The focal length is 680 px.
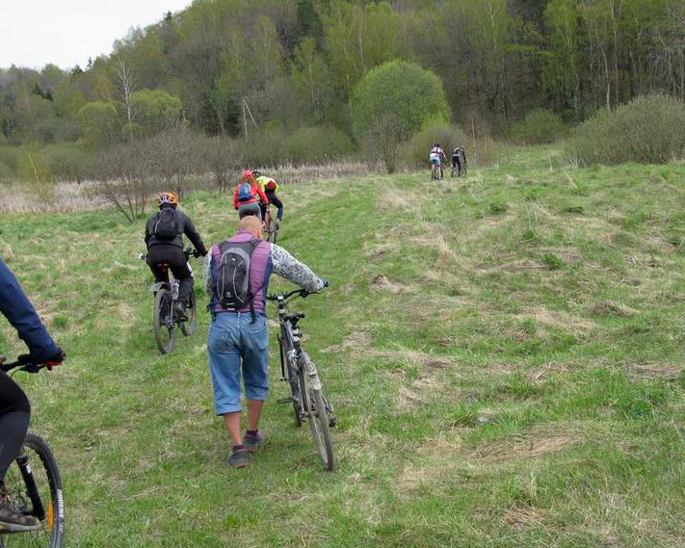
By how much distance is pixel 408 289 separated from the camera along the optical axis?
35.2ft

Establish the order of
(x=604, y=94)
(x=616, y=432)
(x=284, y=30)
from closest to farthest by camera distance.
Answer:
(x=616, y=432), (x=604, y=94), (x=284, y=30)

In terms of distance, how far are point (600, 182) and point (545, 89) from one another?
1883 inches

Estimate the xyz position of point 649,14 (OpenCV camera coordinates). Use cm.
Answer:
(2404, -2027, 5302)

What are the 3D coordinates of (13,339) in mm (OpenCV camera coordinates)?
(-4855, 968, 9938)

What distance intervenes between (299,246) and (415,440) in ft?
35.1

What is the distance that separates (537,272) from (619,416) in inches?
224

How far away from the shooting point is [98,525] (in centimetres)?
442

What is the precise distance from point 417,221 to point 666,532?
12.2 metres

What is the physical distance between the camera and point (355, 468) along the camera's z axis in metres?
4.91

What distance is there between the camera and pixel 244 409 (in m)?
6.55

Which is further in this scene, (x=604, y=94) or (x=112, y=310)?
(x=604, y=94)

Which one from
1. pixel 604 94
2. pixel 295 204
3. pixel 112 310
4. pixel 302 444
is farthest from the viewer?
pixel 604 94

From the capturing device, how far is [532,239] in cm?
1220

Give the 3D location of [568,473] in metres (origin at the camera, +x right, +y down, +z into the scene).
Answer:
(1.41, 1.24, 4.21)

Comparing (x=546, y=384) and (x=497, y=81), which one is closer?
(x=546, y=384)

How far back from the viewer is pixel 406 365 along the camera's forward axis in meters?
7.18

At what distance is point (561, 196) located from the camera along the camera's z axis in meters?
16.2

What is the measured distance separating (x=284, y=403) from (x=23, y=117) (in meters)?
77.1

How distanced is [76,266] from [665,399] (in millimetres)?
13059

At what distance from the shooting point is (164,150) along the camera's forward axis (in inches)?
1109

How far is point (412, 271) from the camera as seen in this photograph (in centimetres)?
1161

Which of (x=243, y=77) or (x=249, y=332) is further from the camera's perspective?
(x=243, y=77)
